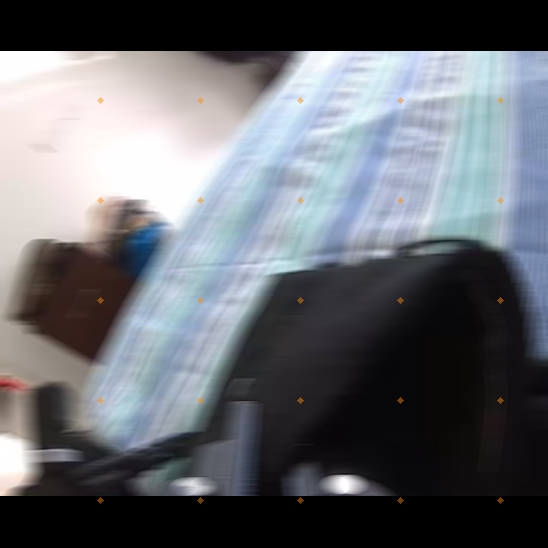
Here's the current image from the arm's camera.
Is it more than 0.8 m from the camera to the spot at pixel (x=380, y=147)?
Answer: no
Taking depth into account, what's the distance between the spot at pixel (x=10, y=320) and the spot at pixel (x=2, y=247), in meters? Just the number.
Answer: 0.37
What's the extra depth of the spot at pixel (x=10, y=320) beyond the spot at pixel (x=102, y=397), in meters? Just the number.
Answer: 0.94
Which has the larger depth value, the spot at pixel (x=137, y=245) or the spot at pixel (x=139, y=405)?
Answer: spot at pixel (x=137, y=245)
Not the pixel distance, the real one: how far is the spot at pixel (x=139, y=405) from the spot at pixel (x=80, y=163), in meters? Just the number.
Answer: 1.73
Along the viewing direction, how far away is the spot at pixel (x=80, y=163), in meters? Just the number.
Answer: 1.77
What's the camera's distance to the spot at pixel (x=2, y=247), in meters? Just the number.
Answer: 1.51
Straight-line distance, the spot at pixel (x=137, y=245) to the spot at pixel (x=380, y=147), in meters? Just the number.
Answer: 1.38
